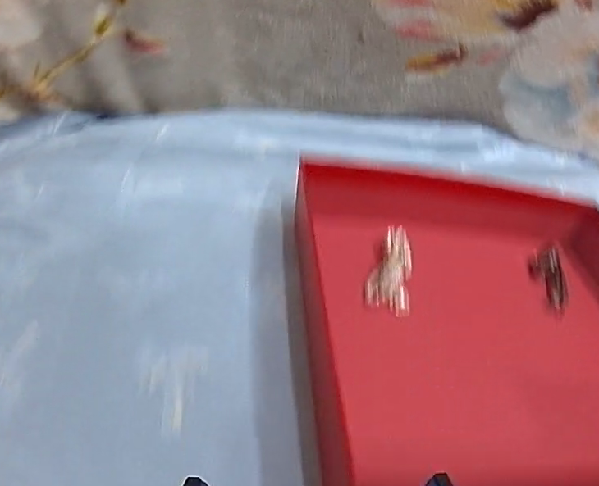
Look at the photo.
* **the spot at pixel <421, 392> camera range:** 24.0 cm.
* **the spot at pixel <117, 13> camera distance:** 39.5 cm.
* **the spot at pixel <171, 379> or the spot at pixel <392, 195> nearer camera:** The spot at pixel <171, 379>.
* **the spot at pixel <452, 187> observed depth:** 35.2 cm.
* **straight-line distance the spot at pixel <116, 206> to the spot at pixel <392, 195>:** 19.4 cm.
* **the spot at pixel <330, 64> or the spot at pixel <116, 206> farther away:** The spot at pixel <330, 64>.
